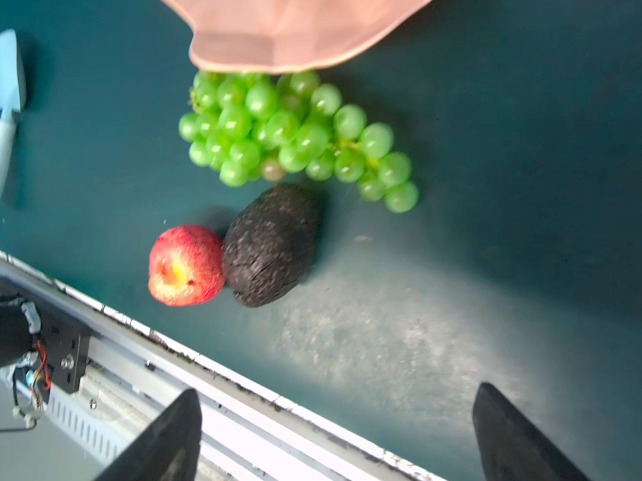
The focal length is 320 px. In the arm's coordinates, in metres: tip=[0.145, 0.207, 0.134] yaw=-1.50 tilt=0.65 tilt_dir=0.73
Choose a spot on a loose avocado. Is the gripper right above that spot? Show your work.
Loose avocado: pixel (272, 245)
Going straight down, the gripper lands at: (404, 317)
Error right in the picture: about -0.067 m
Error up in the picture: about 0.044 m
Picture right, in the arm's axes = (cos(yaw), sin(yaw)) = (cos(-1.50), sin(-1.50)) = (0.071, -0.997)
Picture up, in the arm's axes = (-sin(yaw), cos(yaw)) = (0.997, 0.071)
Move = error right * picture right + error up * picture up = -0.067 * (0.071, -0.997) + 0.044 * (0.997, 0.071) = (0.039, 0.070) m
New position = tip + move = (0.145, 0.207) + (0.039, 0.070) = (0.184, 0.277) m
Length of the move = sqrt(0.039^2 + 0.070^2) = 0.080 m
Lined up (within 0.02 m)? 0.080 >= 0.02, so no
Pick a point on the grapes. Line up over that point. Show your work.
Grapes: pixel (291, 134)
Going straight down, the gripper lands at: (404, 317)
Error right in the picture: about -0.054 m
Error up in the picture: about 0.103 m
Picture right, in the arm's axes = (cos(yaw), sin(yaw)) = (cos(-1.50), sin(-1.50)) = (0.071, -0.997)
Picture up, in the arm's axes = (-sin(yaw), cos(yaw)) = (0.997, 0.071)
Move = error right * picture right + error up * picture up = -0.054 * (0.071, -0.997) + 0.103 * (0.997, 0.071) = (0.099, 0.061) m
New position = tip + move = (0.145, 0.207) + (0.099, 0.061) = (0.244, 0.268) m
Length of the move = sqrt(0.099^2 + 0.061^2) = 0.116 m
Already lined up (within 0.02 m)? 0.116 >= 0.02, so no
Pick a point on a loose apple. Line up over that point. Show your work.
Loose apple: pixel (186, 267)
Going straight down, the gripper lands at: (404, 317)
Error right in the picture: about -0.143 m
Error up in the picture: about 0.029 m
Picture right, in the arm's axes = (cos(yaw), sin(yaw)) = (cos(-1.50), sin(-1.50)) = (0.071, -0.997)
Picture up, in the arm's axes = (-sin(yaw), cos(yaw)) = (0.997, 0.071)
Move = error right * picture right + error up * picture up = -0.143 * (0.071, -0.997) + 0.029 * (0.997, 0.071) = (0.019, 0.145) m
New position = tip + move = (0.145, 0.207) + (0.019, 0.145) = (0.164, 0.352) m
Length of the move = sqrt(0.019^2 + 0.145^2) = 0.146 m
Already lined up (within 0.02 m)? 0.146 >= 0.02, so no
